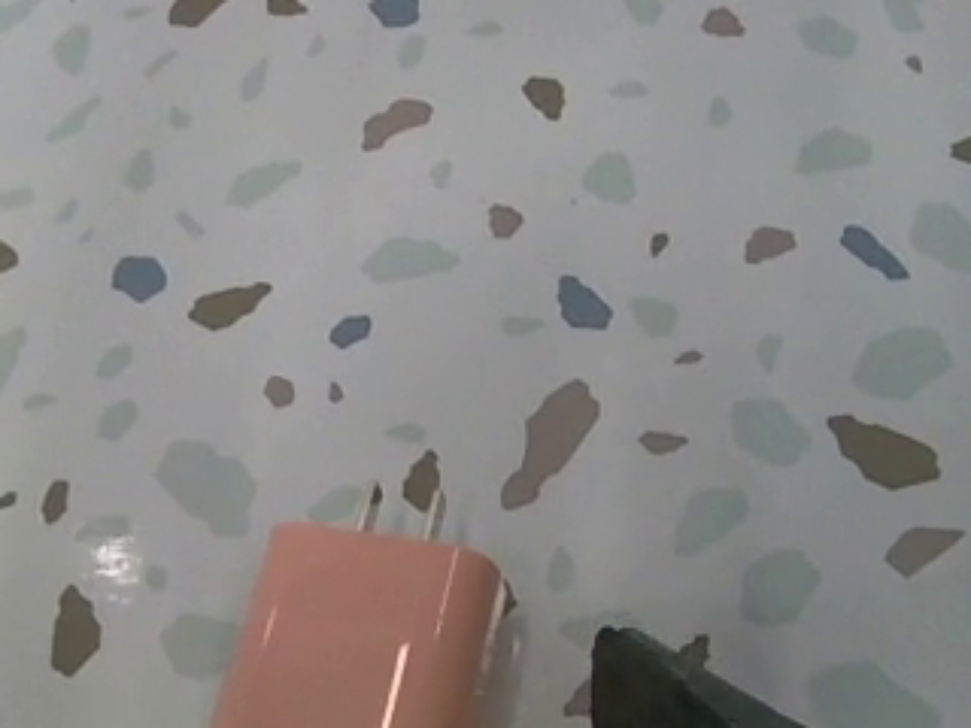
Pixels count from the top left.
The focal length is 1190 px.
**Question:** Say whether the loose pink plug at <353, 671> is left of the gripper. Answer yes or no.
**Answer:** No

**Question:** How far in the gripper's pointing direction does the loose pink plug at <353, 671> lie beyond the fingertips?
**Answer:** I'd say 0.8 inches.

